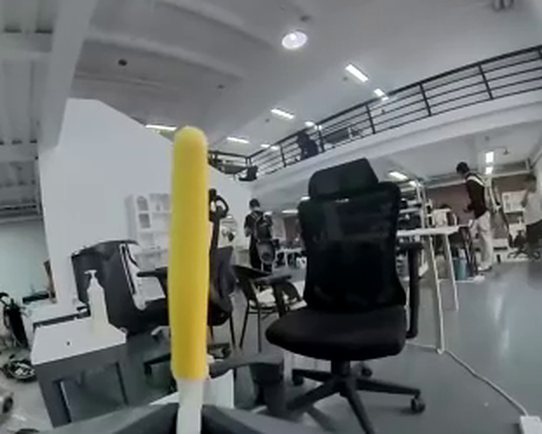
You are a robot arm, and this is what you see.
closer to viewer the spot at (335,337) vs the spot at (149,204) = The spot at (335,337)
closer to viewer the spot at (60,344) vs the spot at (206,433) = The spot at (206,433)
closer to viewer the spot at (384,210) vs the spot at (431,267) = The spot at (384,210)
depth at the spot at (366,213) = 1.3 m
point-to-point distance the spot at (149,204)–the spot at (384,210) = 3.6 m
